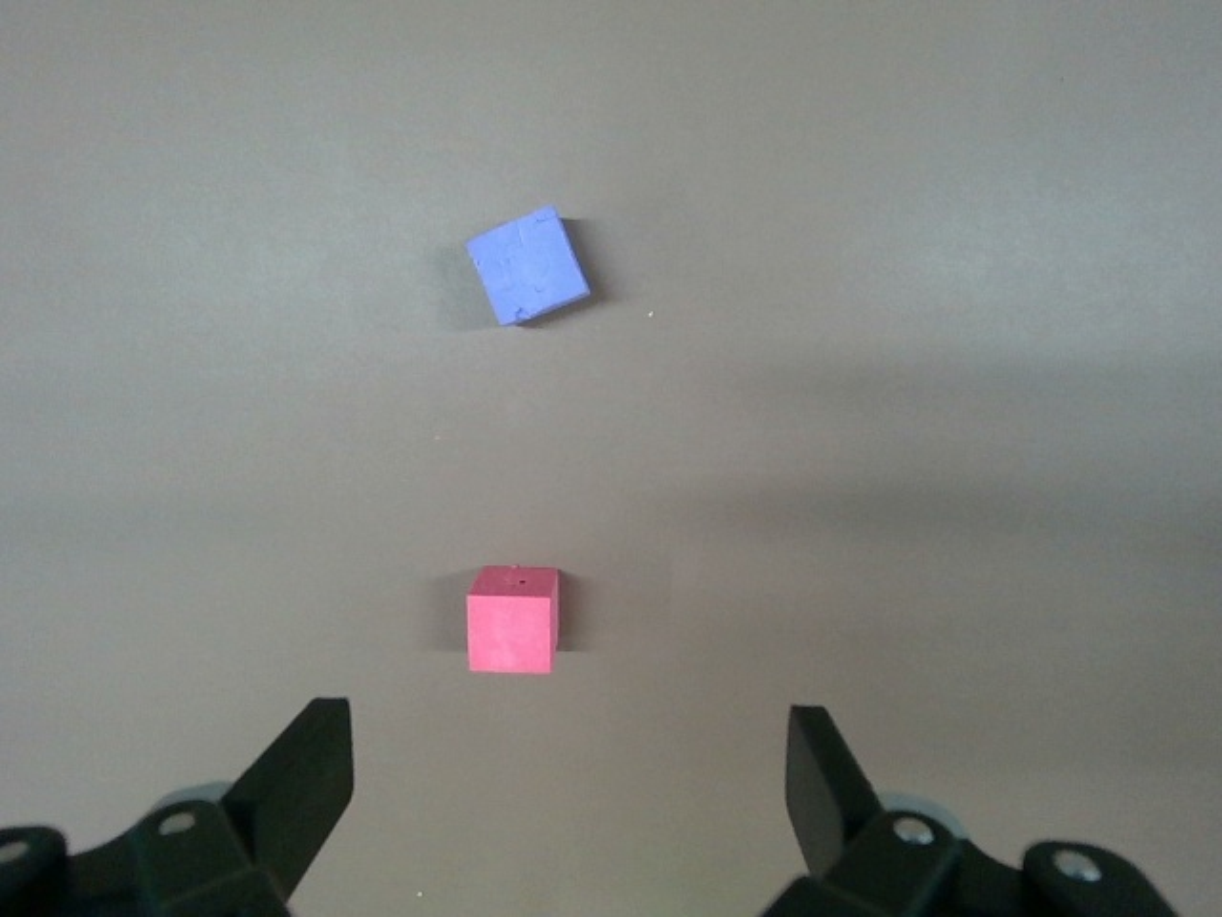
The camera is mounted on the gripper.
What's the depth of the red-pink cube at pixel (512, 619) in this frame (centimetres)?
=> 52.3 cm.
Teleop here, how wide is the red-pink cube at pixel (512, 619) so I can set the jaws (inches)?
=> 2.6 in.
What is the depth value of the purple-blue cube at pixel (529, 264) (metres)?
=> 0.475 m.
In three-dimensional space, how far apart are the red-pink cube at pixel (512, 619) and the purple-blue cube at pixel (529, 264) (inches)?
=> 9.6 in.
